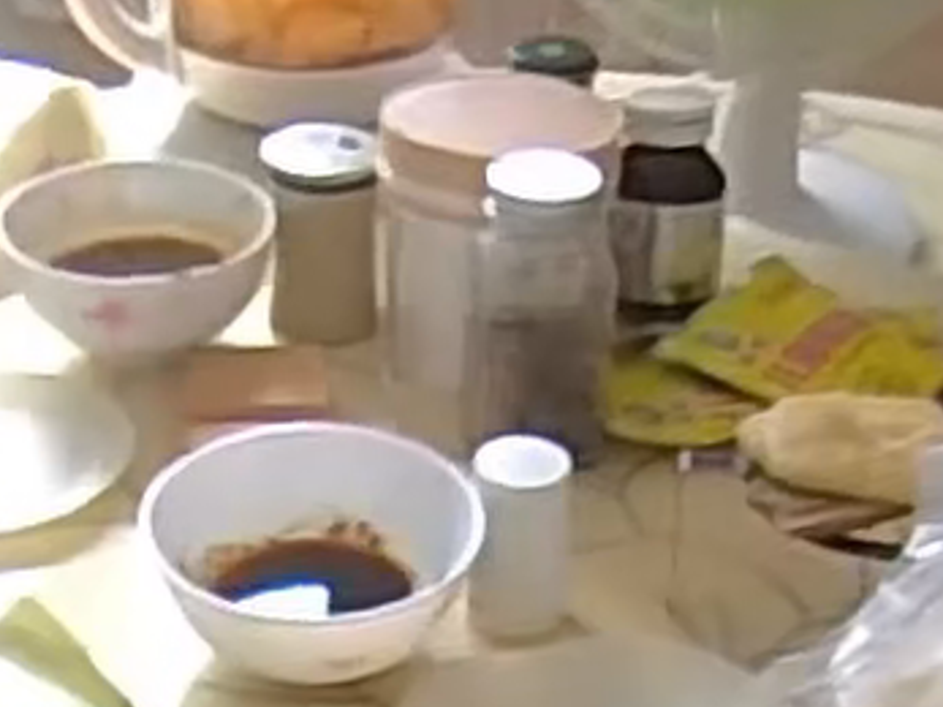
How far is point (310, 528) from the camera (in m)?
0.65
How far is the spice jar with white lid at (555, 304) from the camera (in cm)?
74.8
